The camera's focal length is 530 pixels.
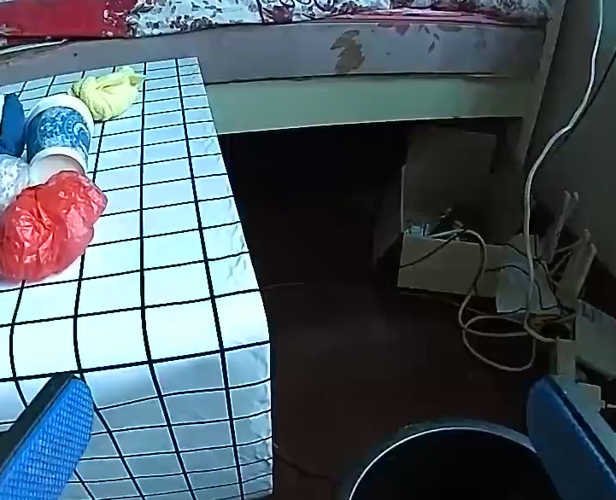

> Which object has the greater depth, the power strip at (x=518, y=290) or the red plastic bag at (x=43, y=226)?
the power strip
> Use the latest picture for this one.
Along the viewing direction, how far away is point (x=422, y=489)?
~55.0 cm
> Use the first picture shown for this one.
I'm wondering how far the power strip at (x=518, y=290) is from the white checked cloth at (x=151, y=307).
~78.0 cm
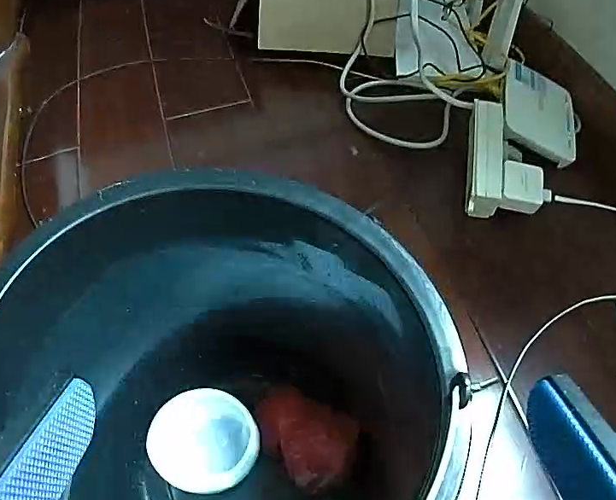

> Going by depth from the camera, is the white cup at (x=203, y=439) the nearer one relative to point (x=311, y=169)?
yes
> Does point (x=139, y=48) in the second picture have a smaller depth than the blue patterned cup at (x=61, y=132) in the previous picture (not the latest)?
no
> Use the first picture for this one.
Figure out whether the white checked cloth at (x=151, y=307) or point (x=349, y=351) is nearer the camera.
the white checked cloth at (x=151, y=307)
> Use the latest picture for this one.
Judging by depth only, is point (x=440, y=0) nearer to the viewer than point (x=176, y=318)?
no
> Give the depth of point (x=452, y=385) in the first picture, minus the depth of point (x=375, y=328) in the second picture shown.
52.0 cm
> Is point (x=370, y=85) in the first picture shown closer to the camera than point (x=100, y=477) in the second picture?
no
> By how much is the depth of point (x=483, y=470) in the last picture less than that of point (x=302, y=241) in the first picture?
67.8 cm
